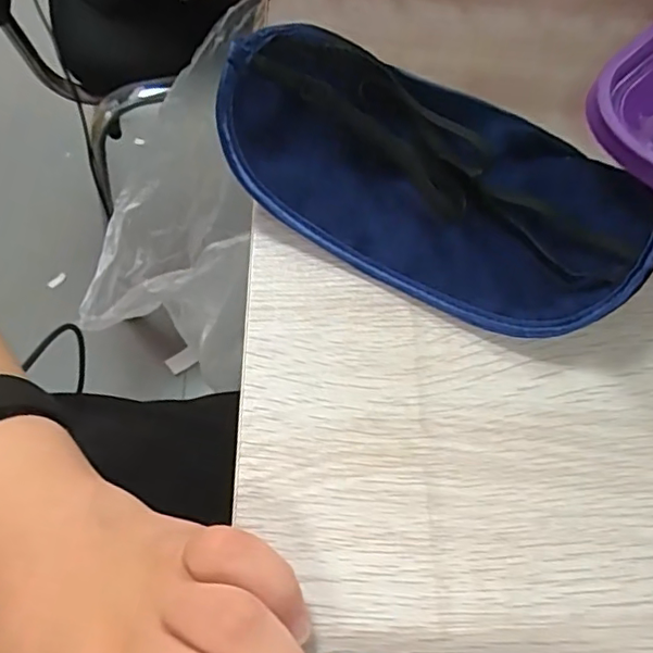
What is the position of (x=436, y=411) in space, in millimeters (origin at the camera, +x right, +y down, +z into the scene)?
(36, 28, 203)

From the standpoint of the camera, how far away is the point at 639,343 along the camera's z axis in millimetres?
213

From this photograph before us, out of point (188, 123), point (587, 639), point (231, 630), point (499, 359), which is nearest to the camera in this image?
point (231, 630)

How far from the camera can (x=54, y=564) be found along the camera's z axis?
187 millimetres

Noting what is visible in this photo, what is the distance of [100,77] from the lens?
3.221ft

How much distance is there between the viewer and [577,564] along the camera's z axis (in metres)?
0.177

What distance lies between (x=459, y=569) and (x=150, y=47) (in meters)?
0.931

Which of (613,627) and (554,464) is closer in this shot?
(613,627)

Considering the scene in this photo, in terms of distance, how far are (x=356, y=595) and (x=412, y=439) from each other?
0.050 m

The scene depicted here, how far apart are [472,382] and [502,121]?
0.106 meters

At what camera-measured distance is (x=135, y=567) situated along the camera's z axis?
180mm

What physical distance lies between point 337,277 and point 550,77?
0.157 meters

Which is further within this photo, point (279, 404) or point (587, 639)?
point (279, 404)

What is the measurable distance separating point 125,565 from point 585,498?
0.138 metres

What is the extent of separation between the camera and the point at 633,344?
8.38 inches

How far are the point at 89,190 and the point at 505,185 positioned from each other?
2473 millimetres

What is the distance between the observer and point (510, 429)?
199 mm

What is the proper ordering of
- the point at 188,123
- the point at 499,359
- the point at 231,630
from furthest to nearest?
1. the point at 188,123
2. the point at 499,359
3. the point at 231,630

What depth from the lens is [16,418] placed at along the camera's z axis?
0.236 m

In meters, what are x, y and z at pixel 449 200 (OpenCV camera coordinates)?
(0.046, -0.047, 0.232)

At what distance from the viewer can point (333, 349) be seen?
0.707 feet

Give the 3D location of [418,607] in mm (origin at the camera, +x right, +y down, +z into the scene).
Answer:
(26, 79, 172)

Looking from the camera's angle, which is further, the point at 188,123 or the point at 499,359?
the point at 188,123
